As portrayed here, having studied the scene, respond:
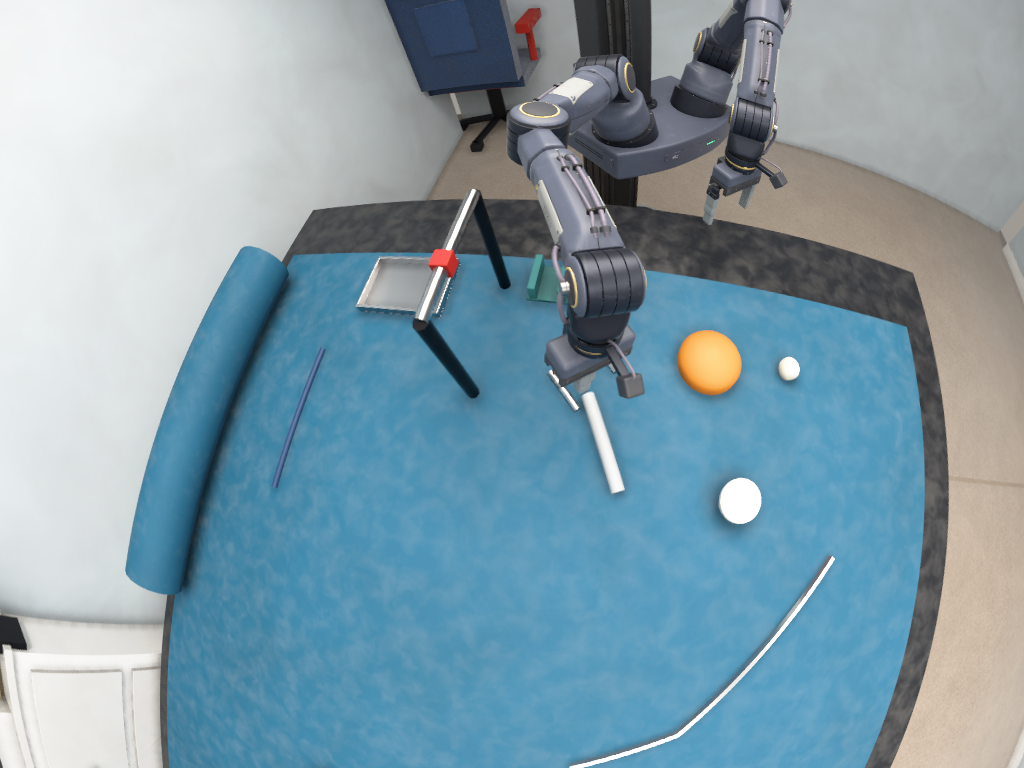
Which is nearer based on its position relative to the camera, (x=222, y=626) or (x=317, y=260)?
(x=222, y=626)

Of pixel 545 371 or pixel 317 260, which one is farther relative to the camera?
pixel 317 260

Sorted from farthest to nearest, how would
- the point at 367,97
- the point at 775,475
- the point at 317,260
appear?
1. the point at 367,97
2. the point at 317,260
3. the point at 775,475

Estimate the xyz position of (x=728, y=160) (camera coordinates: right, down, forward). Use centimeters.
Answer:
(40.0, -41.3, 58.1)

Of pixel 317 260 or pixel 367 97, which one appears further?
pixel 367 97

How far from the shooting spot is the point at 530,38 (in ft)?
5.261

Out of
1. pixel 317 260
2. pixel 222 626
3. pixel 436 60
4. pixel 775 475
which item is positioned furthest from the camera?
pixel 436 60

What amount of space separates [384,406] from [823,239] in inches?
87.51

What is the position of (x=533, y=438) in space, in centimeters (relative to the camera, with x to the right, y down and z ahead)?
(3.8, 9.6, 69.7)

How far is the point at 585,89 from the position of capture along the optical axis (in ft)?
1.790

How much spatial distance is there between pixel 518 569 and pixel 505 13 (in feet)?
7.102

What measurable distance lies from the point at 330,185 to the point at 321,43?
2.091 feet

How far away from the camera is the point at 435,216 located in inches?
38.44

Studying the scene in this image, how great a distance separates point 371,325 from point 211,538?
679 millimetres

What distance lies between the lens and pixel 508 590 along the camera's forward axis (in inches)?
23.76

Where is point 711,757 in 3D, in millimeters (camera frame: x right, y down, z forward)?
(344, 643, 408)

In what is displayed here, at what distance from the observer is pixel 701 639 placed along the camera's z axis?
1.667ft

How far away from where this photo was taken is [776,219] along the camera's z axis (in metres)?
1.663

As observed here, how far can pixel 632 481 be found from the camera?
636 millimetres

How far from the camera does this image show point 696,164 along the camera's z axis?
1897 millimetres

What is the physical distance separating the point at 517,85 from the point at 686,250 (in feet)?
5.410

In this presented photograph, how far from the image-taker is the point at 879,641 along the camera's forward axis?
15.86 inches

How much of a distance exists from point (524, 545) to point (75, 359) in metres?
1.168
